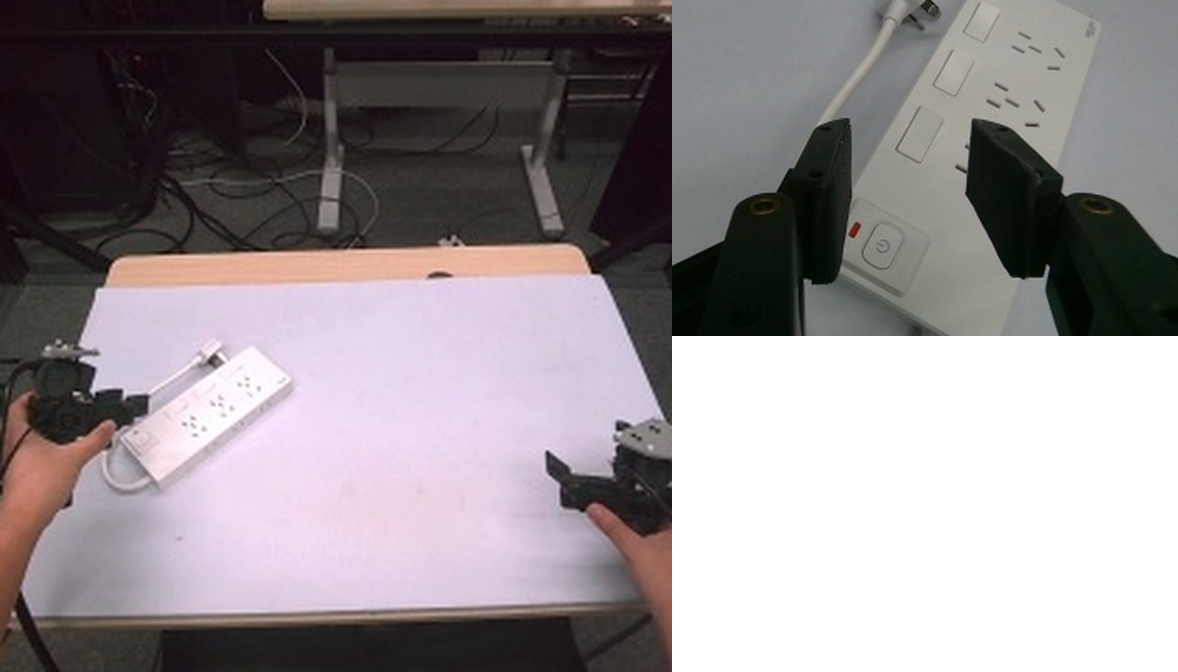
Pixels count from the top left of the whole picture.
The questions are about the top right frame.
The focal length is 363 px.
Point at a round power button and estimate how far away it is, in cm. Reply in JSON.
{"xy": [884, 246], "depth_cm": 15.3}
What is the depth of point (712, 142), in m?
0.19
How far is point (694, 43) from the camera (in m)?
0.21
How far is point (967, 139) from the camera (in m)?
0.18
